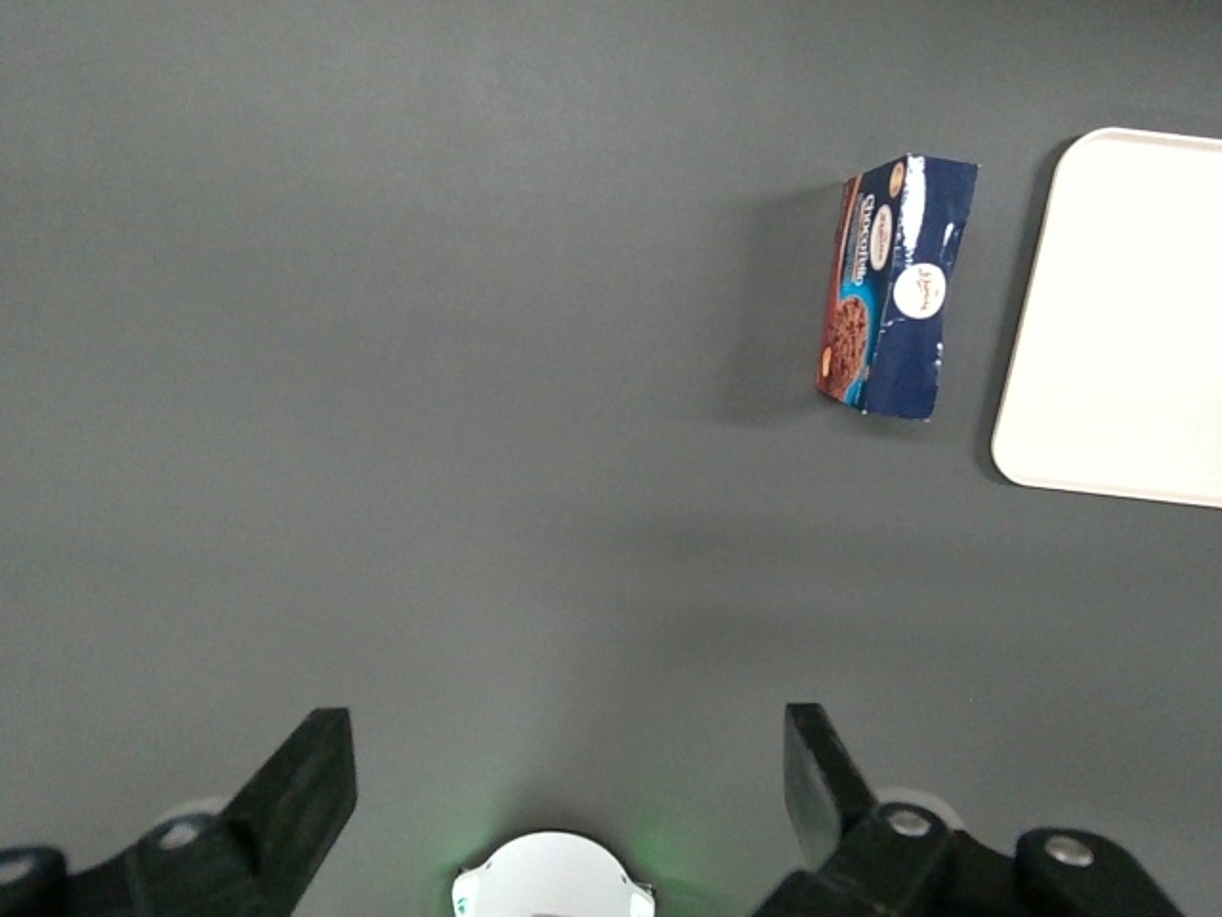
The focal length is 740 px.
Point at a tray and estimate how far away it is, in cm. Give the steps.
Pixel: (1125, 325)
Edges: (1103, 495), (1144, 133)
Span in pixels = sqrt((1144 - 1103)**2 + (495 - 133)**2) = 364 px
Physical span ~ 26.1 cm
Distance = focal length * physical span / span in pixels = 740 * 26.1 / 364 = 53.1 cm
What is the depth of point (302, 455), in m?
0.57
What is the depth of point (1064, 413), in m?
0.56
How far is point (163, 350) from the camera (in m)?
0.55
